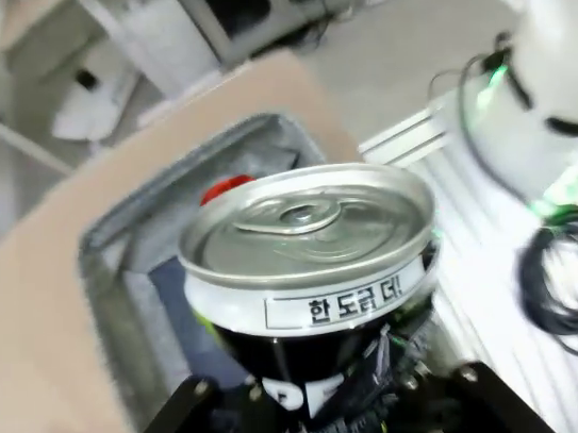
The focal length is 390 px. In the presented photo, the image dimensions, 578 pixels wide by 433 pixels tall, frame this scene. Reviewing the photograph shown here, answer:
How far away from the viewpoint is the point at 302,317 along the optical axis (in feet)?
0.29

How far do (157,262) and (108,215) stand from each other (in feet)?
0.23

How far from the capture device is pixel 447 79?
132.0cm

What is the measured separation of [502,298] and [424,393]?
37.6 cm

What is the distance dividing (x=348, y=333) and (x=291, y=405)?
0.03m

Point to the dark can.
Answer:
[308, 255]

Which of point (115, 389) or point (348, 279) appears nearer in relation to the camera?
point (348, 279)

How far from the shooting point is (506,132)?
14.73 inches

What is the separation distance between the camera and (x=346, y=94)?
55.14 inches

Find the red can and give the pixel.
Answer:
[226,187]

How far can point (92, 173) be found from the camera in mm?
426

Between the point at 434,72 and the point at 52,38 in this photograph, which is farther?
the point at 52,38

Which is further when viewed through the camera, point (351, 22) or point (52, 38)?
point (52, 38)

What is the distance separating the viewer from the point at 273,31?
1501mm

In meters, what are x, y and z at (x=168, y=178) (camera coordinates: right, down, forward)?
(-0.101, -0.033, 0.313)

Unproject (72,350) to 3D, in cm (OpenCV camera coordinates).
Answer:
(-23.7, 14.5, 35.9)

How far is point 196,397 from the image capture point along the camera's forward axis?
0.10 metres

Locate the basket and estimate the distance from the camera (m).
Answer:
[119, 257], 0.340 m

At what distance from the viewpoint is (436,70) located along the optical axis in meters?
1.34

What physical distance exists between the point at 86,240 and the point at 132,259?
0.05m
